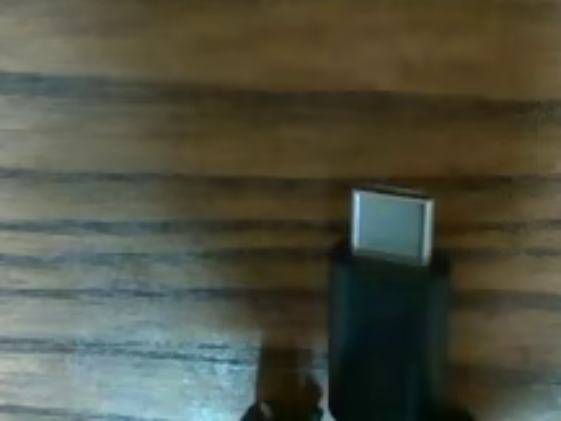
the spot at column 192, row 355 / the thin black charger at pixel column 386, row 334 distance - 23 millimeters.
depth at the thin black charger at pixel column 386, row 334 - 87 millimeters.
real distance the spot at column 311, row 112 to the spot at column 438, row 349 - 28 millimeters.
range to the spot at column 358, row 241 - 87 millimeters.
